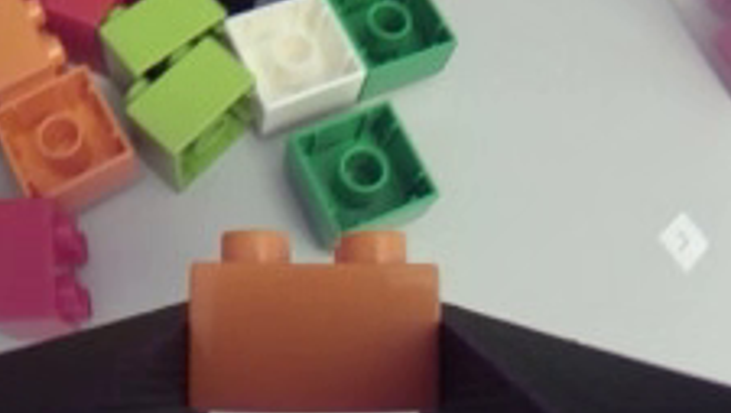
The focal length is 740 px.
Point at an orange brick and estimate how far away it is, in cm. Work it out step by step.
Location: (313, 323)
Edges: (186, 321), (440, 321)
Size in the image = 440 − 186 = 254 px
True size ≈ 3.2 cm
Depth = focal length × true size / size in the image = 740 × 3.2 / 254 = 9.3 cm
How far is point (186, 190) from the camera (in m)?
0.21
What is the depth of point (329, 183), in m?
0.21
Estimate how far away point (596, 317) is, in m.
0.21
